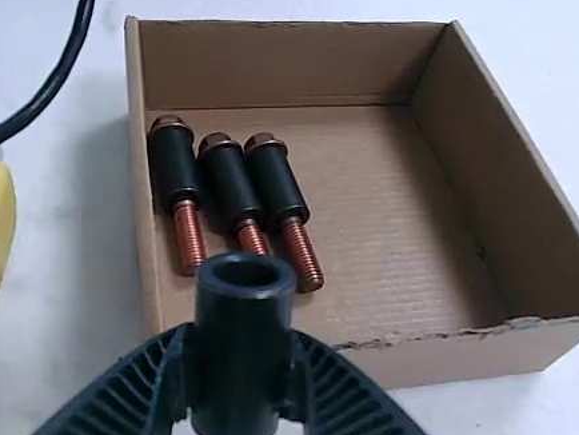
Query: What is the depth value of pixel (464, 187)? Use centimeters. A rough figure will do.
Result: I'd say 28 centimeters.
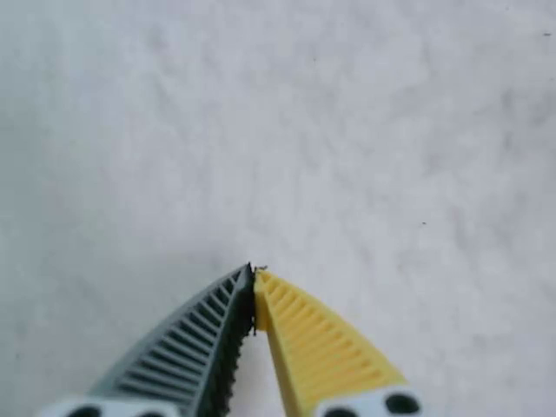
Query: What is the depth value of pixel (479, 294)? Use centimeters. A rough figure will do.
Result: I'd say 14 centimeters.
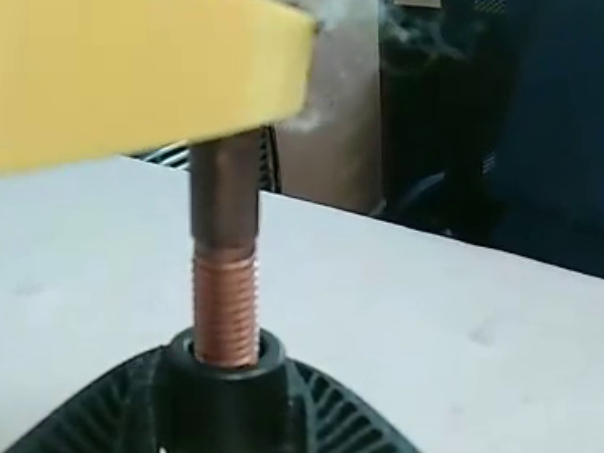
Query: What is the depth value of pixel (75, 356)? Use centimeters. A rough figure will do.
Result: I'd say 35 centimeters.
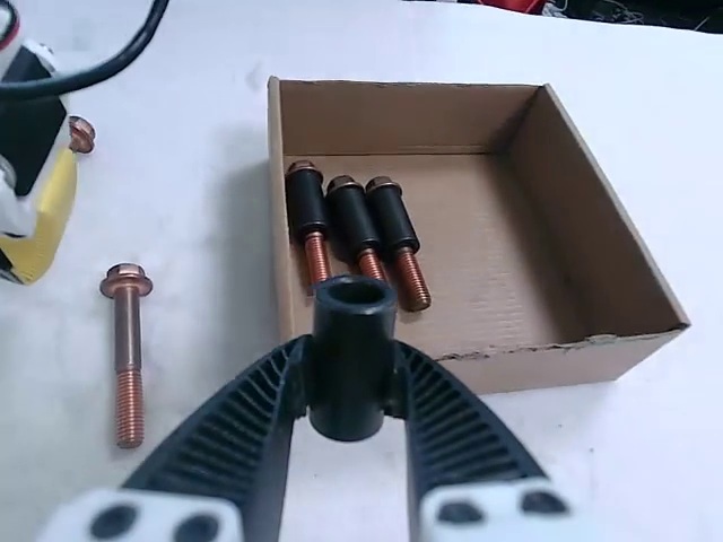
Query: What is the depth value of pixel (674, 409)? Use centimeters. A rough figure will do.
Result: I'd say 23 centimeters.
